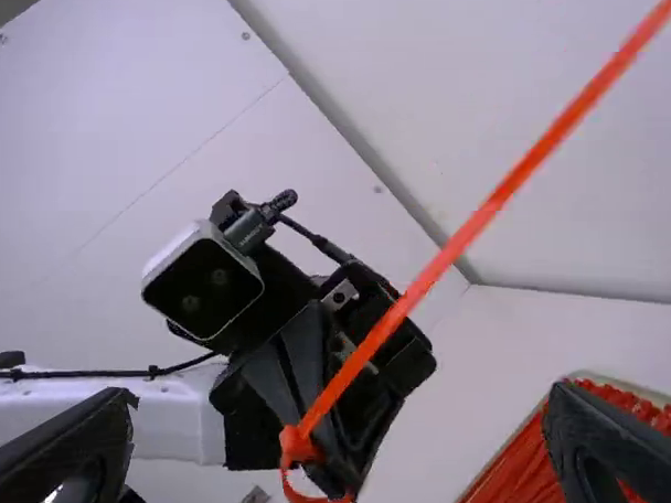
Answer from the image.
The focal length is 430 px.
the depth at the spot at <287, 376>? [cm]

18

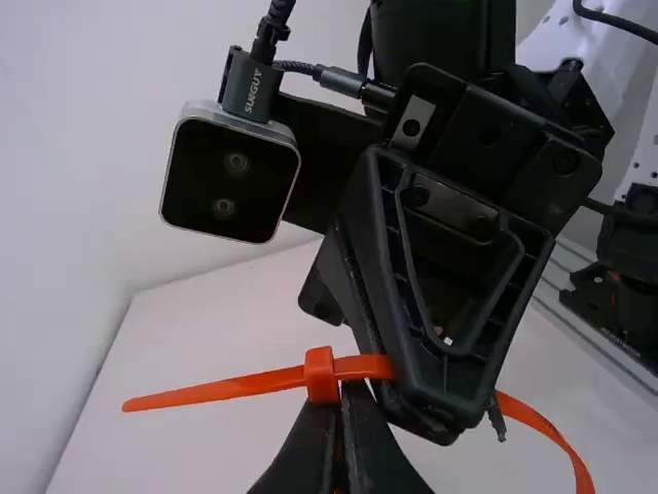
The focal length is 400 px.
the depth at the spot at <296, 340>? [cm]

62

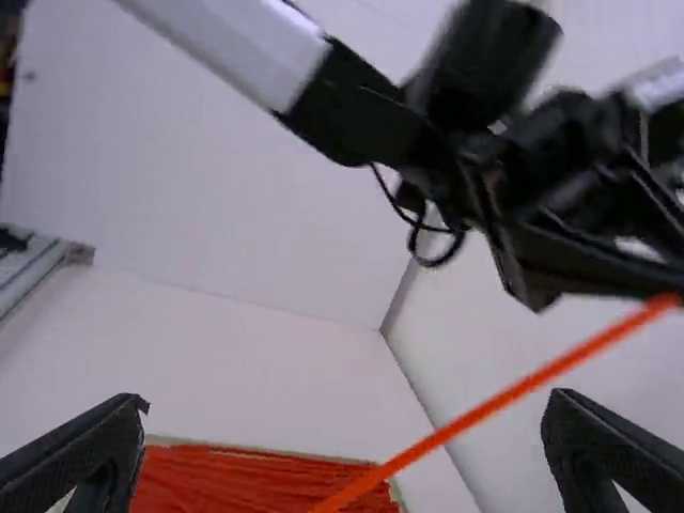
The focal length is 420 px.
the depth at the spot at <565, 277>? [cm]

19

